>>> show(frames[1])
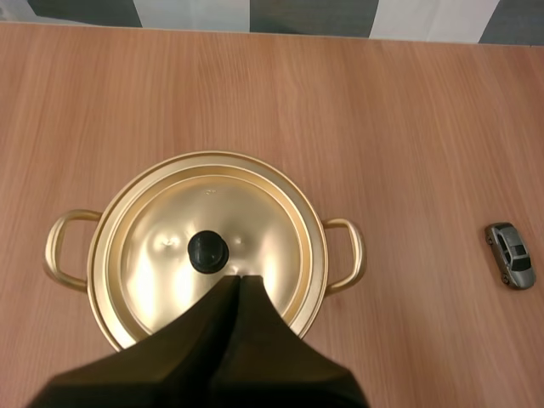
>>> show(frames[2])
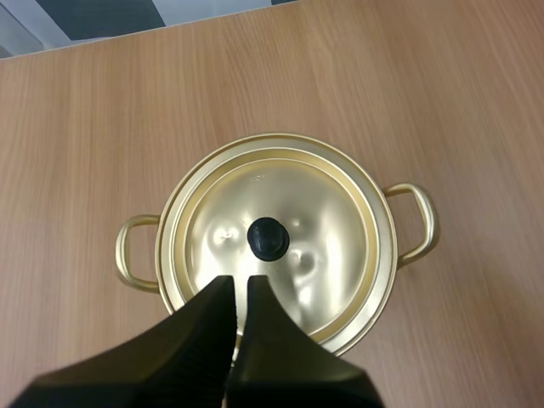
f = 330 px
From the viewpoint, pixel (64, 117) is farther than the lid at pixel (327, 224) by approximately 126 millimeters.
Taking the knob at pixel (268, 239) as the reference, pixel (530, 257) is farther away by 69 millimeters.
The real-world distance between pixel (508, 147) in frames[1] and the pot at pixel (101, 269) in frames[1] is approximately 445 millimeters.
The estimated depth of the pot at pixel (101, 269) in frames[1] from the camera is 232 millimeters.
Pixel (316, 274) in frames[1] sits 243 millimeters from the camera.
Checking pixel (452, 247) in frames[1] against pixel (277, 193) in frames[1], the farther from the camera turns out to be pixel (452, 247) in frames[1].
